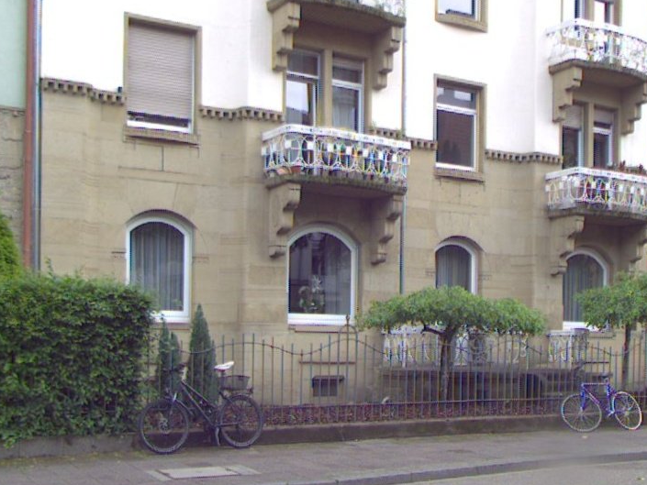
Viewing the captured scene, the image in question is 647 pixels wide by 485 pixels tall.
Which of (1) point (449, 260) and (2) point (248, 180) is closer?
(2) point (248, 180)

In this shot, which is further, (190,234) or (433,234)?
(433,234)

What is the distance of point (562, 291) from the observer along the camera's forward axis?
77.1 feet

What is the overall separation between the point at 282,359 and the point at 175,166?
429 cm

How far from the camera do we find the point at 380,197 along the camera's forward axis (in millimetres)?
19281

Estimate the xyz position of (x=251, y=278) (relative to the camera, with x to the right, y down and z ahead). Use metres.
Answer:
(-1.45, 0.70, 18.26)

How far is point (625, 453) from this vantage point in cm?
1187

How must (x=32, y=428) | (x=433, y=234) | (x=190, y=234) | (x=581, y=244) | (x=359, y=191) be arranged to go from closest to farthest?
1. (x=32, y=428)
2. (x=190, y=234)
3. (x=359, y=191)
4. (x=433, y=234)
5. (x=581, y=244)

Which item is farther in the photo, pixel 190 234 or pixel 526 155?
pixel 526 155

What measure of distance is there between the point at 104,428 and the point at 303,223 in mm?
9152

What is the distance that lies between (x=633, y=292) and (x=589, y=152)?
7627mm

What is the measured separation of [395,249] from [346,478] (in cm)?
1132

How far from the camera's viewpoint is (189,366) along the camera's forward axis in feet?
42.3

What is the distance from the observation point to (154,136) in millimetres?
17820

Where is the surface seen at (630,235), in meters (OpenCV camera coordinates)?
(7.87, -0.16, 23.26)

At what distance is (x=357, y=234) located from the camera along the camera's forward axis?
19651mm

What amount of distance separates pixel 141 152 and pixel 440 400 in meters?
7.34

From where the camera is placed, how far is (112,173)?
17.4 metres

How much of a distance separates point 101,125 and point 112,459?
29.2 feet

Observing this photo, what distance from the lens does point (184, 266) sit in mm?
18210

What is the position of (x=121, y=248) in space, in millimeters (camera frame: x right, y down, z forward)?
(-3909, 121, 17579)

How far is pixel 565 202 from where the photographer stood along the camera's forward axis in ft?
71.7

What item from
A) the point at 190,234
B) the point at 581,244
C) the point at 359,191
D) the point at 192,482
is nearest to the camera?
the point at 192,482
